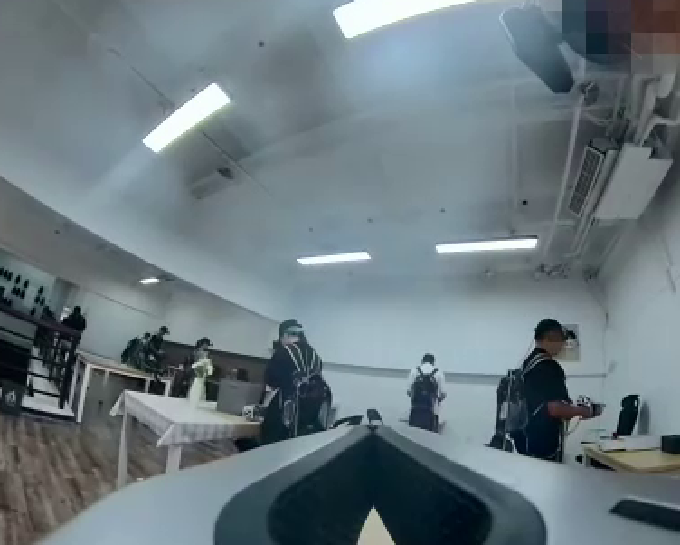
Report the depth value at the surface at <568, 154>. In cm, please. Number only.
165.5
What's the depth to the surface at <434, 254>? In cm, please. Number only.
422.1
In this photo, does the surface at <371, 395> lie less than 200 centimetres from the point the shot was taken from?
No
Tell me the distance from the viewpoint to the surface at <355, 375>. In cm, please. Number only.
463.4
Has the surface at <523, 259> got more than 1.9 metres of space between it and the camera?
Yes
